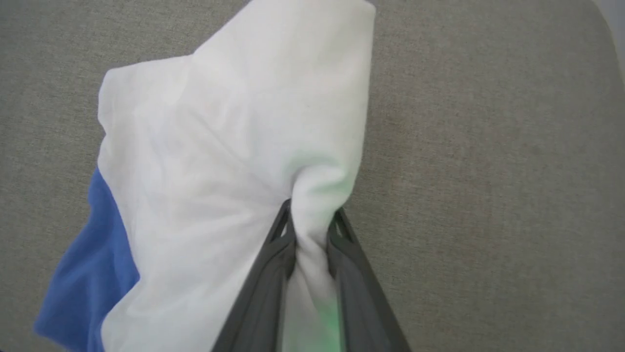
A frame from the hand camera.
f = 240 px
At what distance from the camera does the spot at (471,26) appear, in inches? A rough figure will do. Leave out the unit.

9

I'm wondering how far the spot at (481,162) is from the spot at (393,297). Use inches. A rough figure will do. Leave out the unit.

5

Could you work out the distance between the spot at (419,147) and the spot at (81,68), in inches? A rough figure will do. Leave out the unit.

11

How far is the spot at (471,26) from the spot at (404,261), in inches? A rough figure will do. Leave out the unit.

9

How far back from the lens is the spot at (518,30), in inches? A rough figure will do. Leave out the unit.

9

